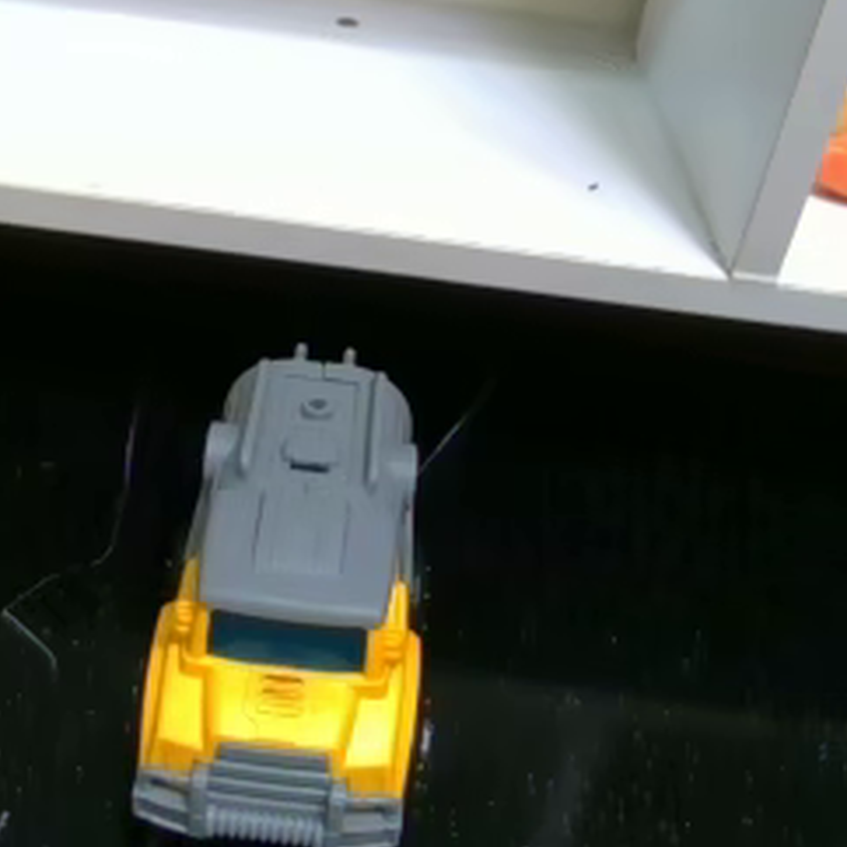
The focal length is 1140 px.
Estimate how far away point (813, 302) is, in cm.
30.3
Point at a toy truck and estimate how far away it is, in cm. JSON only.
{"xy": [288, 656], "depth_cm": 23.4}
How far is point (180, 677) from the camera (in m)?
0.236
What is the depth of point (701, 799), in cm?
27.5
